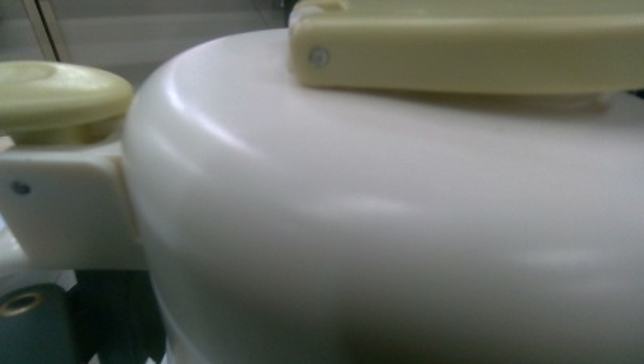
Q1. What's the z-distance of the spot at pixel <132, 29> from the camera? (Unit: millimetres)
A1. Approximately 1130 millimetres

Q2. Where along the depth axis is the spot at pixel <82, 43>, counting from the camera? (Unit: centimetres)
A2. Approximately 106.0 centimetres

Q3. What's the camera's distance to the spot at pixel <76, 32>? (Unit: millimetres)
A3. Approximately 1038 millimetres

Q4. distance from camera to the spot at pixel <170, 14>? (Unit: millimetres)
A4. Approximately 1183 millimetres

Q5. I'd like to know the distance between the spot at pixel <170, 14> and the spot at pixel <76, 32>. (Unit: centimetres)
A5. Approximately 30.4 centimetres

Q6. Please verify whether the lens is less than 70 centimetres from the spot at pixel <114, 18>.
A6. No

